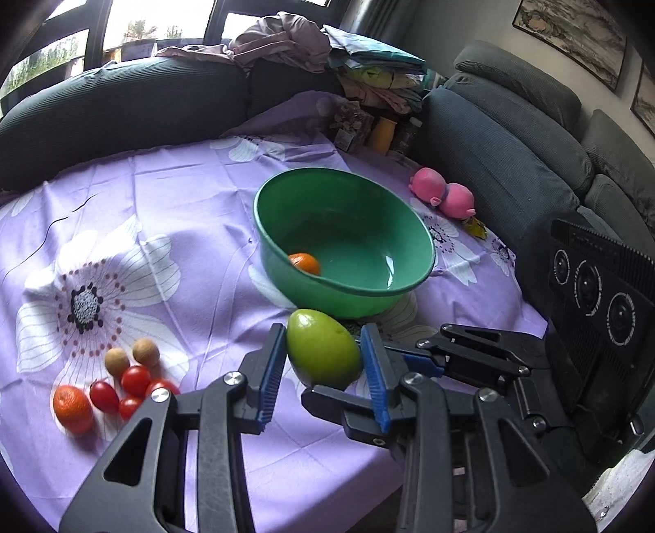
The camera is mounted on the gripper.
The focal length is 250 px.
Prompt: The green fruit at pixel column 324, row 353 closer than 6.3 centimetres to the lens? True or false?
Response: false

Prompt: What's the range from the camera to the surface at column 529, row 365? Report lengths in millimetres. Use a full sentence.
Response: In camera coordinates, the surface at column 529, row 365 has a depth of 98 millimetres.

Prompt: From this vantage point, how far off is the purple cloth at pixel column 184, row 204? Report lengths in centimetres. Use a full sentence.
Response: From the lens, the purple cloth at pixel column 184, row 204 is about 30.8 centimetres away.

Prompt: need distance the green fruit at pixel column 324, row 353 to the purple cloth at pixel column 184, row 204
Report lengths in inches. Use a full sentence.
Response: Between the green fruit at pixel column 324, row 353 and the purple cloth at pixel column 184, row 204, the distance is 12.4 inches.

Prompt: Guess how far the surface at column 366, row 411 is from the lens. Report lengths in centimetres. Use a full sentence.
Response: The surface at column 366, row 411 is at a depth of 8.7 centimetres.

